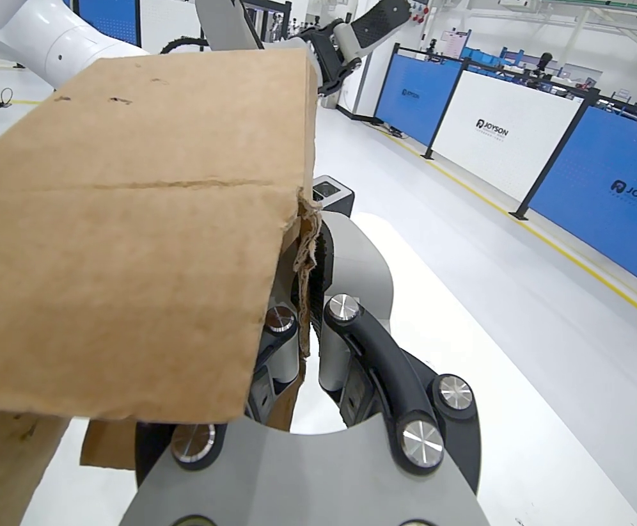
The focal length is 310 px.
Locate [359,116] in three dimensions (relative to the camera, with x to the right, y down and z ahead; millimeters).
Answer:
(529, -1990, 4145)

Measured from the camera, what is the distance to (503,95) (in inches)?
105.20

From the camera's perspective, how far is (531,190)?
2.595 m

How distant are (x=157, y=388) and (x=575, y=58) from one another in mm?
6315

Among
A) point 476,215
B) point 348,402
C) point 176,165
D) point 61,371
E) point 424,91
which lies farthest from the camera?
point 424,91

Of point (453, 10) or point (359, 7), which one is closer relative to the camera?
point (359, 7)

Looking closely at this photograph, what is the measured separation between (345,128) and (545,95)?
6.932ft

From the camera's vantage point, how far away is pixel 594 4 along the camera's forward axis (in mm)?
3682

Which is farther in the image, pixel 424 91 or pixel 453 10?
pixel 453 10

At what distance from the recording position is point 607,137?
205.9 centimetres

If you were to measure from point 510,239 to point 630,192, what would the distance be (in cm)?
86.9

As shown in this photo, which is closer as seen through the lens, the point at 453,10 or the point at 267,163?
the point at 267,163

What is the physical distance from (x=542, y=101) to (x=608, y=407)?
2.352 metres

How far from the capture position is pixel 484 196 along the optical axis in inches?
114.44

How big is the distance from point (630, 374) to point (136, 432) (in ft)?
6.867

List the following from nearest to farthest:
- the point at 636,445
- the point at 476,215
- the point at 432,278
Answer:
the point at 432,278 → the point at 636,445 → the point at 476,215

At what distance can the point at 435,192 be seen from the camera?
106.05 inches

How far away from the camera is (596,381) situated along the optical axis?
4.417 feet

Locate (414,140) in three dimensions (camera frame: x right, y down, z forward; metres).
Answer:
(1.247, -1.586, 3.980)

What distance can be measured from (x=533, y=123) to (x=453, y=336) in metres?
2.906

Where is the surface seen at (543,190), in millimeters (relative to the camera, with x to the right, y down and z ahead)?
(1894, -591, 2506)

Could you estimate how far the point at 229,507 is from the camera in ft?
0.177

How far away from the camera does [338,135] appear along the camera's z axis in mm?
3466
